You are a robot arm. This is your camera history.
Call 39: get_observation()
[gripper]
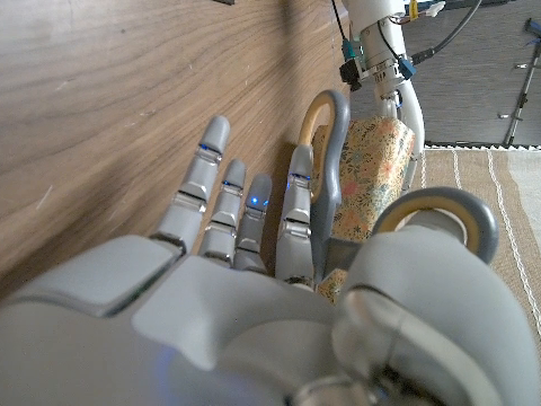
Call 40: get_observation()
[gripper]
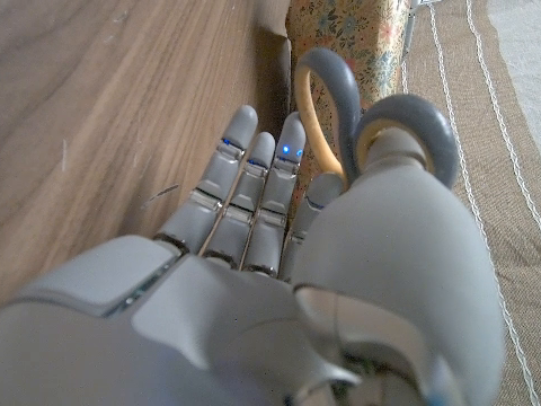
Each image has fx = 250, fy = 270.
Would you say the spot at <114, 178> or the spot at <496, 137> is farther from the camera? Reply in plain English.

That's the spot at <496, 137>.

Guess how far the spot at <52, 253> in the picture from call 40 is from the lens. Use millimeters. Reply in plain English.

That's 125 mm.

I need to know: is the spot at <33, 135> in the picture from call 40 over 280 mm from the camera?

No.

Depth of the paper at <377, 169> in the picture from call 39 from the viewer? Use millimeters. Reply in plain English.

About 323 mm from the camera.

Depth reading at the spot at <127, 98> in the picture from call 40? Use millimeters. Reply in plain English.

165 mm or so.

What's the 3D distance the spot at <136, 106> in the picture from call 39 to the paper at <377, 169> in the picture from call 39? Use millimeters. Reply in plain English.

About 271 mm, straight-line.

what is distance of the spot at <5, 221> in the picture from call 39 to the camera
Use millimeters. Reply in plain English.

It's 146 mm away.

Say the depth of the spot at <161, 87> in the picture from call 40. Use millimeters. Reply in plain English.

That's 192 mm.

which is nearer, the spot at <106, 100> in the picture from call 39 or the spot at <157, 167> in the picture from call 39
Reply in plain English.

Pretty sure it's the spot at <106, 100> in the picture from call 39.

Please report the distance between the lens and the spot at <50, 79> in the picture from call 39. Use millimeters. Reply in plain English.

Close to 157 mm.

